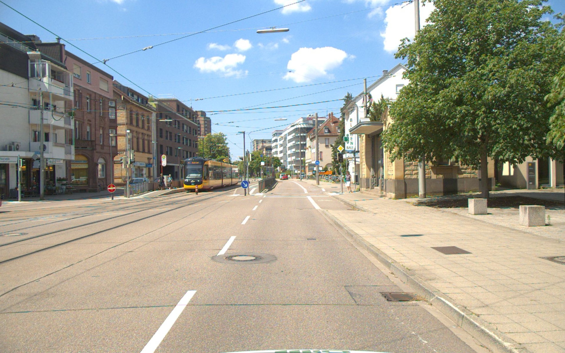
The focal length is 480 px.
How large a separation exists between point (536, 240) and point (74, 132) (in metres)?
46.7

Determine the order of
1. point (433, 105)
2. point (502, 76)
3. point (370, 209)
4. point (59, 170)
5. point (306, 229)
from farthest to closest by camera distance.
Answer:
1. point (59, 170)
2. point (370, 209)
3. point (433, 105)
4. point (502, 76)
5. point (306, 229)

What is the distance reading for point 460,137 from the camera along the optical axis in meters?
18.8

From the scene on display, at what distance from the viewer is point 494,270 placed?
276 inches

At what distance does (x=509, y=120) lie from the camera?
1680cm

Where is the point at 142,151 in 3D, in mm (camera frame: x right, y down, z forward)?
(-23471, -3344, 77172)

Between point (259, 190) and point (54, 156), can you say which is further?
point (54, 156)

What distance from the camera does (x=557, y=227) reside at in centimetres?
1194

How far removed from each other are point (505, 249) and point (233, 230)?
7255mm

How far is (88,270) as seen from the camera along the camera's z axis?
8062 mm

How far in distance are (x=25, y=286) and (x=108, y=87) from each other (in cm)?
6018

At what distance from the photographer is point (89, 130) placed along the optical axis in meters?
56.6

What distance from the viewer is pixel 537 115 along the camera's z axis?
15731 mm

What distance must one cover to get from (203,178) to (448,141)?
109 ft

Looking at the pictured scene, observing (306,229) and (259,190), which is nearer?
(306,229)

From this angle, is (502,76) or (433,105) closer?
(502,76)

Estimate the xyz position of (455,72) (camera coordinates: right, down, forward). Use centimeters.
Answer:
(703, -405, 1987)

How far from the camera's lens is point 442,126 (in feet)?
63.2

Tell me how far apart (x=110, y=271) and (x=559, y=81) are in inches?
356

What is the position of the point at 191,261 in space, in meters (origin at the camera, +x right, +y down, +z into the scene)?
(-1.74, 1.54, 8.67)

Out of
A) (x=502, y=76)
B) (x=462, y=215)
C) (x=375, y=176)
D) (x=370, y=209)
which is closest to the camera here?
(x=462, y=215)

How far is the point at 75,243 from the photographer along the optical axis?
11.8 metres

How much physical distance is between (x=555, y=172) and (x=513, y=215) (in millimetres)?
14811
